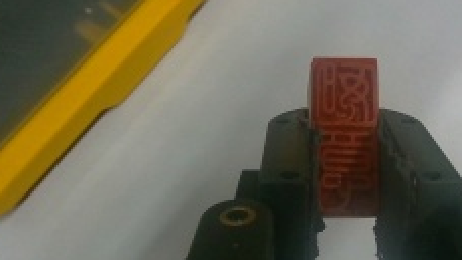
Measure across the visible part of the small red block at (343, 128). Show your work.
True span ≈ 3.9 cm
Endpoints: (343, 59), (343, 216)
Apparent span = 216 − 59 = 157 px
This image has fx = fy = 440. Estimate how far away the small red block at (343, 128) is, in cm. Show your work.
Distance from the camera = focal length × true span ÷ apparent span = 440 × 3.9 ÷ 157 = 10.9 cm
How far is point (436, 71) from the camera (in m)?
0.214
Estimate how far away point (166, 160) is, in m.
0.207
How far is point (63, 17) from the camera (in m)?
0.171
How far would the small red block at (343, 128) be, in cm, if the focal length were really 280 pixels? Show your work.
Distance from the camera = focal length × true span ÷ apparent span = 280 × 3.9 ÷ 157 = 7.0 cm
